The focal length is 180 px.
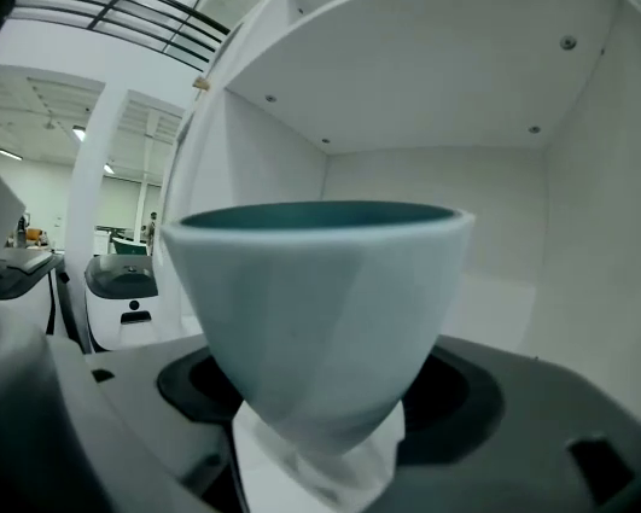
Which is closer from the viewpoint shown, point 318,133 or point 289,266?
point 289,266

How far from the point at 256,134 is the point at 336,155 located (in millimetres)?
165

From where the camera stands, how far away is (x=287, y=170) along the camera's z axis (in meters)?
0.272

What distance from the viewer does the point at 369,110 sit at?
18.0 cm

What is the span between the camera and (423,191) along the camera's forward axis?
23.9cm

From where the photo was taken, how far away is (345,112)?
0.193 metres

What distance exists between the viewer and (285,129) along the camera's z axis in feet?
0.804

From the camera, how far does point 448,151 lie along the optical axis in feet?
0.686

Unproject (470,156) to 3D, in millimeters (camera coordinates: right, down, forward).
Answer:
(212, -138, 191)

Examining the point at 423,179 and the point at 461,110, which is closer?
the point at 461,110

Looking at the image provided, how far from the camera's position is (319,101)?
17.9cm

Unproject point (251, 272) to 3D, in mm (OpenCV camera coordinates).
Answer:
(-12, 3, 30)

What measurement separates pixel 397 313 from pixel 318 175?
337 millimetres

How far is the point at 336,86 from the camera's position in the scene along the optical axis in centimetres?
14.9

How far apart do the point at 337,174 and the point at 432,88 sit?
0.222 metres

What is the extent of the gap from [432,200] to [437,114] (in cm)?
11.8

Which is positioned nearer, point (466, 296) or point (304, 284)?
point (304, 284)

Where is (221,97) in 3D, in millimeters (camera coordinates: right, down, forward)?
(-123, -195, 161)

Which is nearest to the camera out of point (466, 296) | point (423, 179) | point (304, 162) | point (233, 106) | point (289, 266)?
point (289, 266)

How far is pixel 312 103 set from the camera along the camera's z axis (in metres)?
0.183

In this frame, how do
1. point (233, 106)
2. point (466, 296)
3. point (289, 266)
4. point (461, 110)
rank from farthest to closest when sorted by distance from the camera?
point (466, 296), point (233, 106), point (461, 110), point (289, 266)

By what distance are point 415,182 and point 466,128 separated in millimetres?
105

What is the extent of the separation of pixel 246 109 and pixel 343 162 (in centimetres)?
19.2
